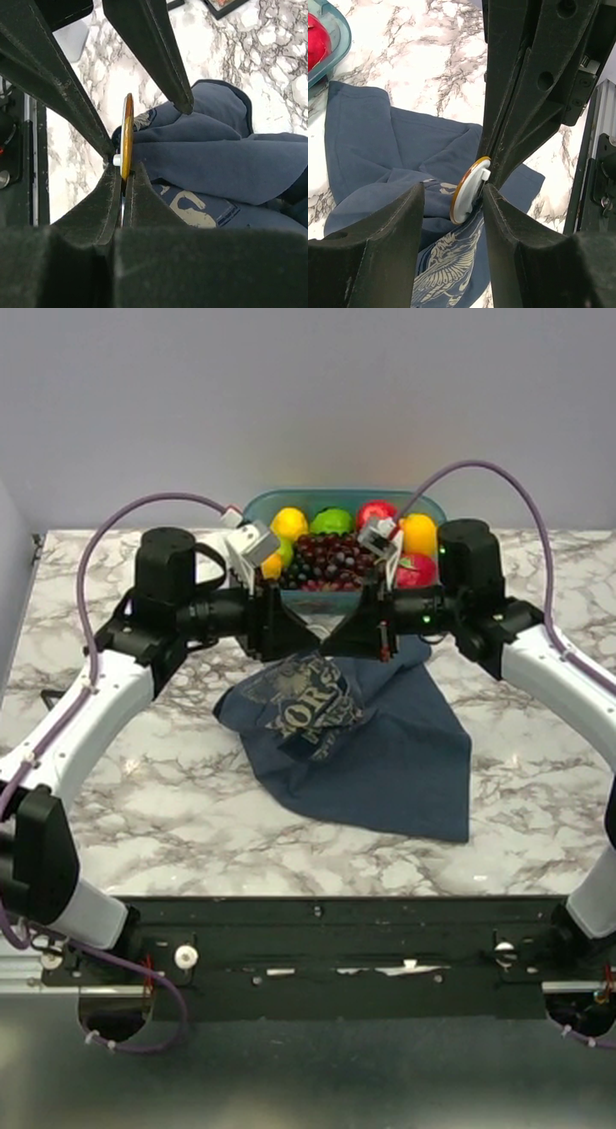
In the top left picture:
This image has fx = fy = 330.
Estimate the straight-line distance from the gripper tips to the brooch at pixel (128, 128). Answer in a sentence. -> It measures 2.5 centimeters.
